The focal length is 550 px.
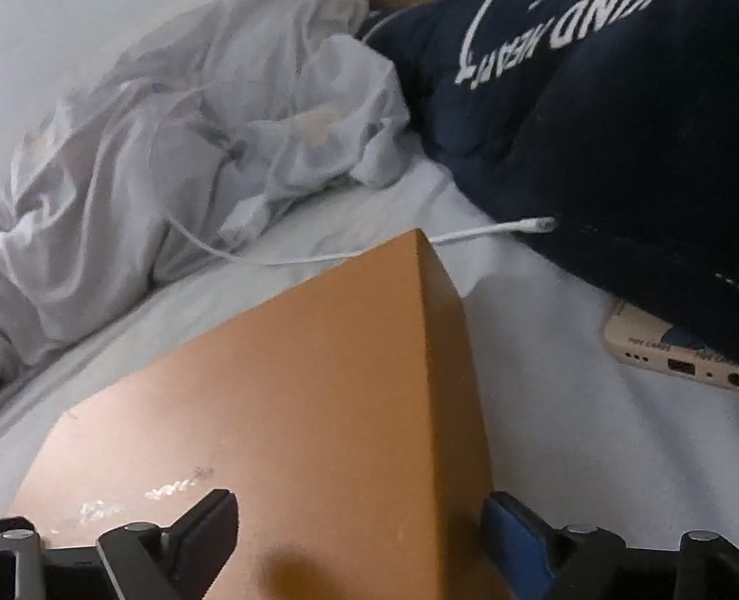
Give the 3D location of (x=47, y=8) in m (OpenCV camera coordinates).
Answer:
(-0.666, -0.643, 0.917)

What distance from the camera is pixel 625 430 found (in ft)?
0.721

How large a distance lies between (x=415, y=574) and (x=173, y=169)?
0.606 m

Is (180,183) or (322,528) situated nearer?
(322,528)

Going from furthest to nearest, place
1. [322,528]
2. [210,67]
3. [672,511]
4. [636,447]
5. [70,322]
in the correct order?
[210,67], [70,322], [636,447], [672,511], [322,528]

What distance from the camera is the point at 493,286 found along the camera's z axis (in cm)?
33.8

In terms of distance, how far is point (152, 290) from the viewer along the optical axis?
24.24 inches

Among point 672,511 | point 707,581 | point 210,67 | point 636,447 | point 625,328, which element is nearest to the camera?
point 707,581

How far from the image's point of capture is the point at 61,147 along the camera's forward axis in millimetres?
610

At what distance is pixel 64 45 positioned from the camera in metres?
0.957

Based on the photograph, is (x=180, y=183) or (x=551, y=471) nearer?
(x=551, y=471)

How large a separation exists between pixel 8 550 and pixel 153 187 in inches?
23.71

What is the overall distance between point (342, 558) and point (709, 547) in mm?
80

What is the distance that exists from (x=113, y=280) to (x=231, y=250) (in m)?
0.146

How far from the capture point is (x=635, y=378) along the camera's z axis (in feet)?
0.797

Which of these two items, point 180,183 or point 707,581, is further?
point 180,183

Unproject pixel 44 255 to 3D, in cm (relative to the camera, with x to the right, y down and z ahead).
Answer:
(-37.4, -6.1, 56.8)

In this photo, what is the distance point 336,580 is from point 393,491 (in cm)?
2.7

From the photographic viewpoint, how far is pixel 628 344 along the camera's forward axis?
0.245 m

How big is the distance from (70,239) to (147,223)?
0.097m

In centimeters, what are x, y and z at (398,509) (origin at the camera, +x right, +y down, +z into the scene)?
(0.7, 4.9, 12.4)

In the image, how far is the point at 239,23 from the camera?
0.808 metres

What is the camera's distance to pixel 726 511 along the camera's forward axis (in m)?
0.166
